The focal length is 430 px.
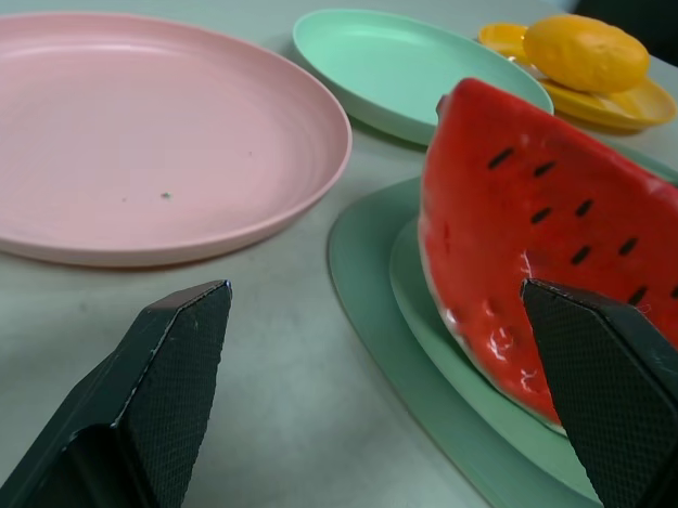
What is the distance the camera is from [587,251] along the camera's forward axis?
0.122 meters

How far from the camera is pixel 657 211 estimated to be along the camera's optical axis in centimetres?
10.9

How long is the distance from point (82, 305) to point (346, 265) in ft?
0.319

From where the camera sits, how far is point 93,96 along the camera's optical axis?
223mm

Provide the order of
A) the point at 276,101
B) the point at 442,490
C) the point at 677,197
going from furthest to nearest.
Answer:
the point at 276,101
the point at 442,490
the point at 677,197

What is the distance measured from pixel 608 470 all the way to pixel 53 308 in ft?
0.516

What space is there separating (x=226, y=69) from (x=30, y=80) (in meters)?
0.105

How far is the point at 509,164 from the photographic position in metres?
0.130

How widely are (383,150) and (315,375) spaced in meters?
0.156

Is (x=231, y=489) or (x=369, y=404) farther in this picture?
(x=369, y=404)

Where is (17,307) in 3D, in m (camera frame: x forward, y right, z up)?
(0.138, -0.105, -0.017)

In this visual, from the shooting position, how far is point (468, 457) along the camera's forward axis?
0.135 meters

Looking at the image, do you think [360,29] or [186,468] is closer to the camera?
[186,468]

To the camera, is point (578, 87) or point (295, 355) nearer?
point (295, 355)

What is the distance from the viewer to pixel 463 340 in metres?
0.149

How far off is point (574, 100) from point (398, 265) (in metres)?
0.266

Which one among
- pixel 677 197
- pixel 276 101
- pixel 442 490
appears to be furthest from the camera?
pixel 276 101

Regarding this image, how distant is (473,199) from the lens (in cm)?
13.9

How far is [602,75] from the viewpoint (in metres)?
0.349

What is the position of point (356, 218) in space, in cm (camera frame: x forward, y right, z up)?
(20.1, 0.8, 1.7)

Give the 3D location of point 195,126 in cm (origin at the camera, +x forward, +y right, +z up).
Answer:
(22.8, -7.7, 6.9)

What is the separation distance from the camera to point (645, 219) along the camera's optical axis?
0.366 feet

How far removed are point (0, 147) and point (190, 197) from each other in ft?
0.274
